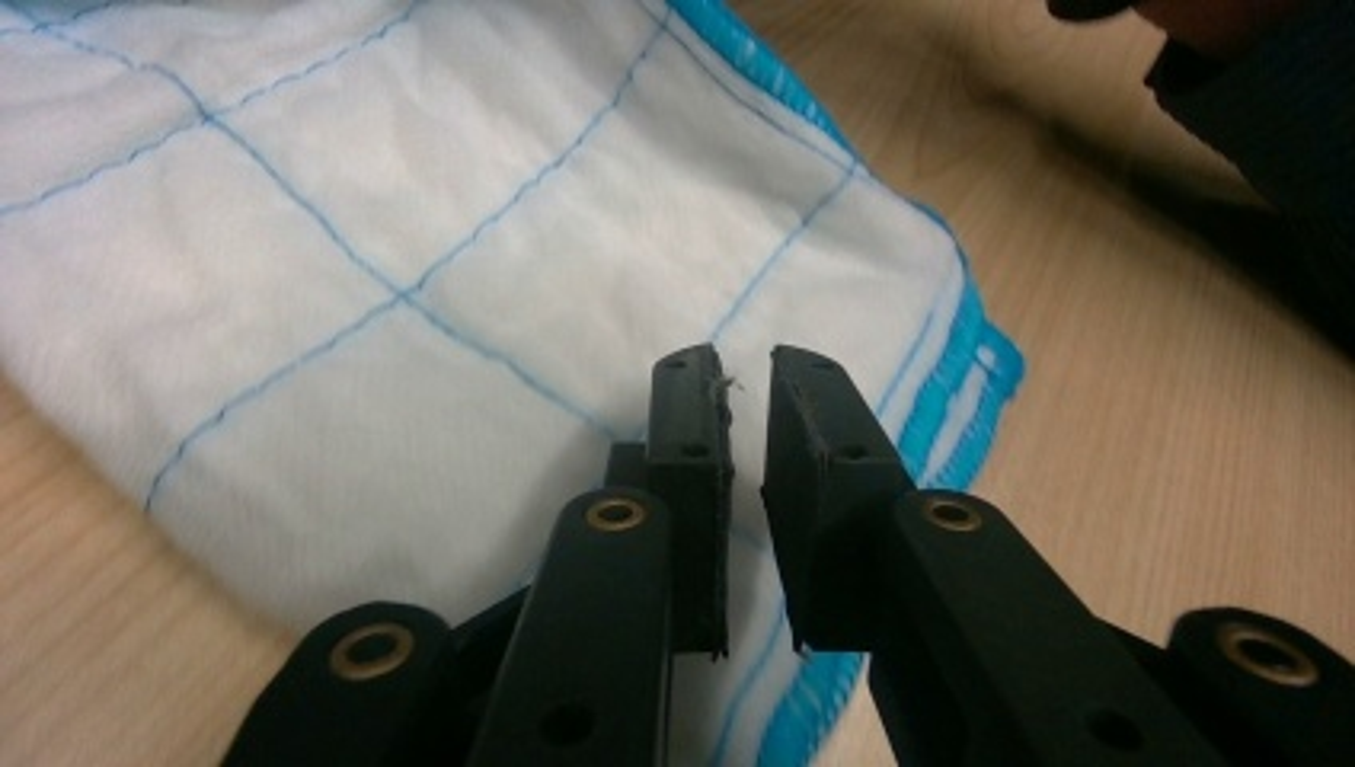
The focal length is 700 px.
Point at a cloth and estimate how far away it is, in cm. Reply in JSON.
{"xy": [397, 241], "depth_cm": 13.3}
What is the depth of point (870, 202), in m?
0.159
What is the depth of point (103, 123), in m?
0.130
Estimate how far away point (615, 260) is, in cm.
14.3
